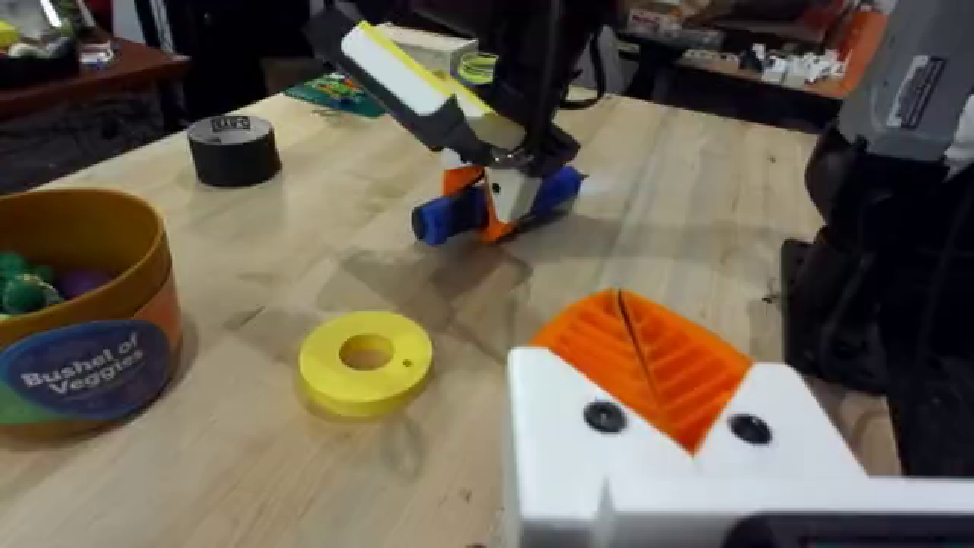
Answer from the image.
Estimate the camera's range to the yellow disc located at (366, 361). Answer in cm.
38.4 cm, roughly.

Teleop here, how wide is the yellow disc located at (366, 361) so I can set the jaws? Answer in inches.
3.3 in or so.

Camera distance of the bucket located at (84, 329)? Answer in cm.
That's 27.9 cm.

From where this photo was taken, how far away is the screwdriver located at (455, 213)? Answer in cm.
The screwdriver located at (455, 213) sits about 48.4 cm away.

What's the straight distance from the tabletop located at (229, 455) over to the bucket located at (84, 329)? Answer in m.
Close to 0.102 m.

